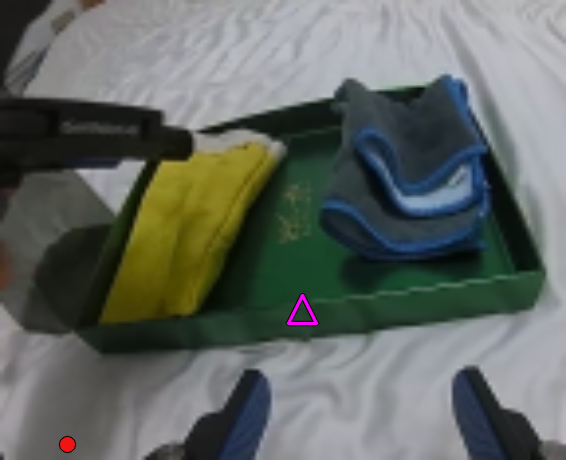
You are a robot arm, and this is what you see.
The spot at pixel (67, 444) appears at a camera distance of 206mm.
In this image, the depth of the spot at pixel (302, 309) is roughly 196mm.
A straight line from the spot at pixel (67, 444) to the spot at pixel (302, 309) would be 188mm long.
